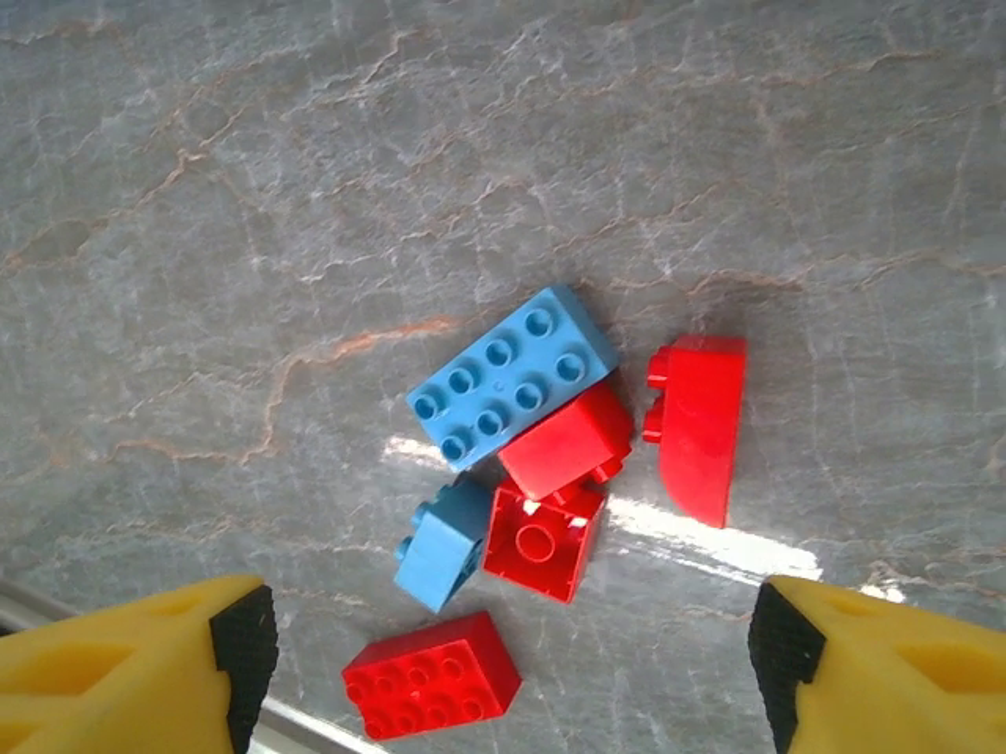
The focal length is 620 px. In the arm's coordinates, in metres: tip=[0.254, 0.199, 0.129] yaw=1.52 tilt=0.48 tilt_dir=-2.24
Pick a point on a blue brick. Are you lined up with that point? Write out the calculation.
Blue brick: pixel (546, 352)
Going straight down, the gripper lands at: (633, 443)
Offset right in the picture ≈ -0.028 m
Offset up in the picture ≈ 0.024 m
Picture right, in the arm's axes = (cos(yaw), sin(yaw)) = (cos(1.52), sin(1.52)) = (0.051, 0.999)
Picture up, in the arm's axes = (-sin(yaw), cos(yaw)) = (-0.999, 0.051)
Move = offset right · picture right + offset up · picture up = -0.028 · (0.051, 0.999) + 0.024 · (-0.999, 0.051) = (-0.025, -0.027) m
New position = tip + move = (0.254, 0.199) + (-0.025, -0.027) = (0.229, 0.172) m
Length of the move = √((-0.025)² + (-0.027)²) = 0.037 m
Lined up (within 0.02 m)? 0.037 ≥ 0.02, so no
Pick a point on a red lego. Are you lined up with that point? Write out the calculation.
Red lego: pixel (448, 674)
Going straight down, the gripper lands at: (633, 443)
Offset right in the picture ≈ -0.065 m
Offset up in the picture ≈ -0.096 m
Picture right, in the arm's axes = (cos(yaw), sin(yaw)) = (cos(1.52), sin(1.52)) = (0.051, 0.999)
Picture up, in the arm's axes = (-sin(yaw), cos(yaw)) = (-0.999, 0.051)
Move = offset right · picture right + offset up · picture up = -0.065 · (0.051, 0.999) + (-0.096) · (-0.999, 0.051) = (0.093, -0.070) m
New position = tip + move = (0.254, 0.199) + (0.093, -0.070) = (0.347, 0.129) m
Length of the move = √(0.093² + (-0.070)²) = 0.116 m
Lined up (within 0.02 m)? 0.116 ≥ 0.02, so no
